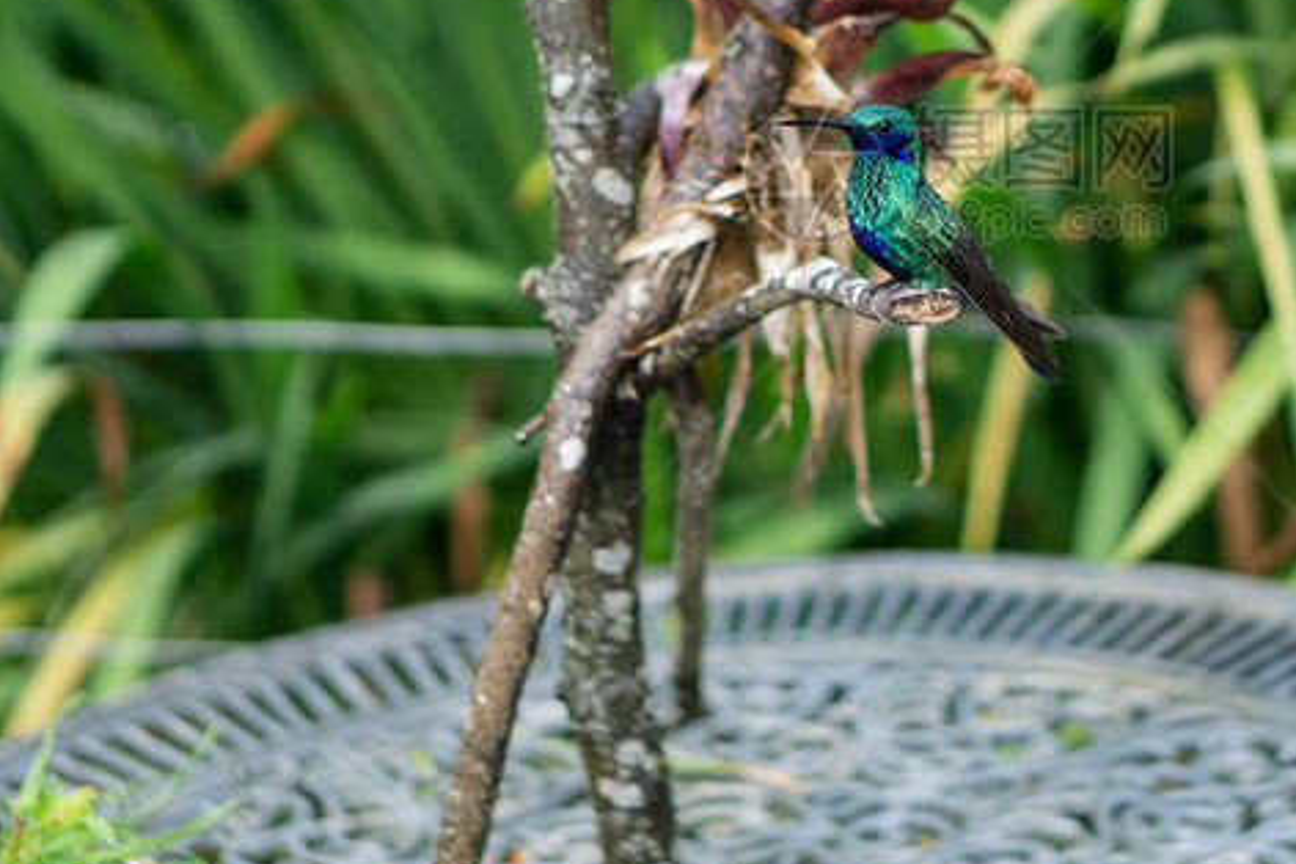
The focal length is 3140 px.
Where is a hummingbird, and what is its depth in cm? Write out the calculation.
Pixel: (925, 227)
Endpoints: (818, 116), (1055, 378)
Apparent span = sqrt((1055 - 818)^2 + (378 - 116)^2) = 353 px
Real span: about 11.1 cm
Distance = focal length * real span / apparent span = 3140 * 11.1 / 353 = 98.7 cm
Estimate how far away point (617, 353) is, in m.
1.07
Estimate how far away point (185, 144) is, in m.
1.94
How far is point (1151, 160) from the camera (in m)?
1.80
